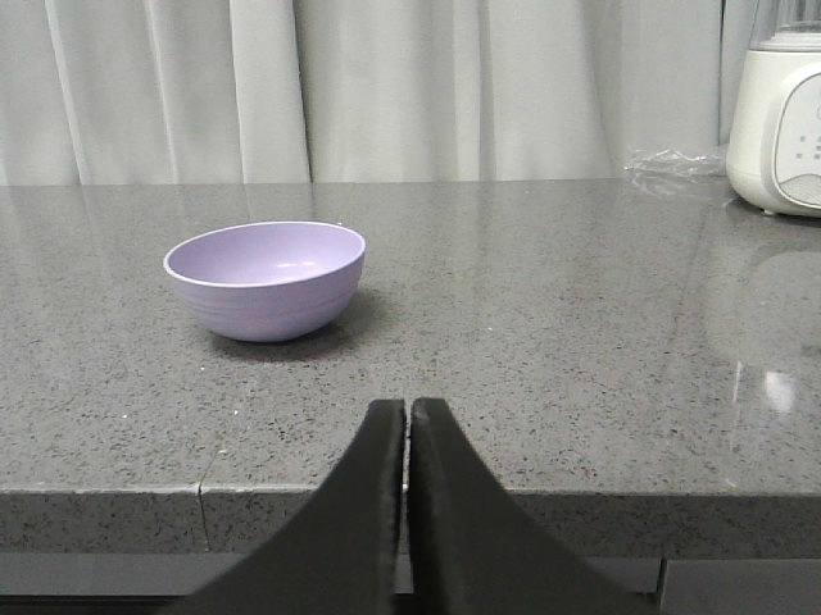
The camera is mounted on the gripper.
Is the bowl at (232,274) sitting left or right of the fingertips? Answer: left
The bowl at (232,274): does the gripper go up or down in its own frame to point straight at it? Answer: down
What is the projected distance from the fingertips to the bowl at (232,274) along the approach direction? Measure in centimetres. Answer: 34.8 cm
